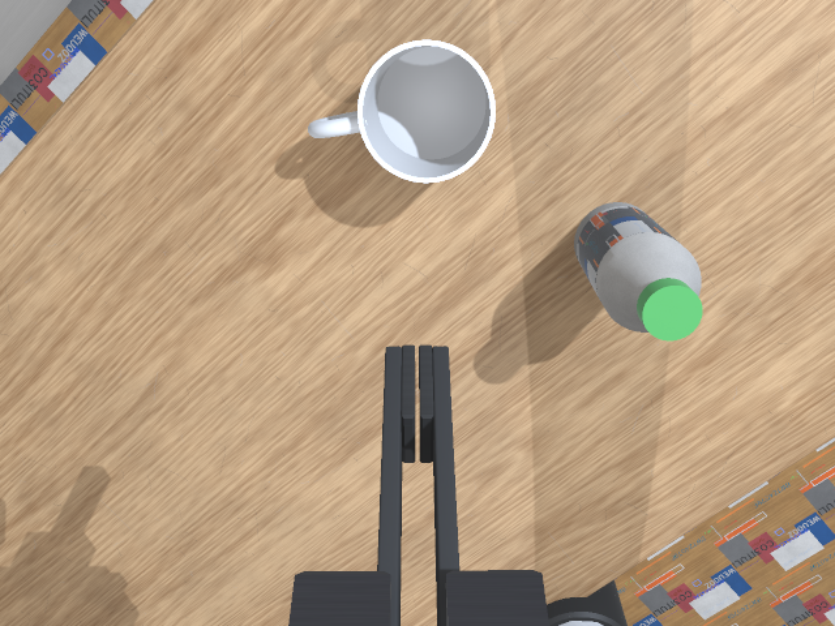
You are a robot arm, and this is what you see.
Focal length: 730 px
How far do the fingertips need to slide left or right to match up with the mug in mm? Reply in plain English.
For the mug: 4 millimeters right.
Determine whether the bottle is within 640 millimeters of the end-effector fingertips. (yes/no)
Yes
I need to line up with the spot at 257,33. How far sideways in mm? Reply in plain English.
103 millimeters left or so.
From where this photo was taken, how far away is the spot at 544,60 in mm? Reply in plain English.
The depth is 475 millimeters.
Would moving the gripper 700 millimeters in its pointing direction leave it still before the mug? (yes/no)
No
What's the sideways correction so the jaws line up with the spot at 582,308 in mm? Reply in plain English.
About 121 millimeters right, I think.
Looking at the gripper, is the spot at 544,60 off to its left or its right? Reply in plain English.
For the spot at 544,60, it's right.
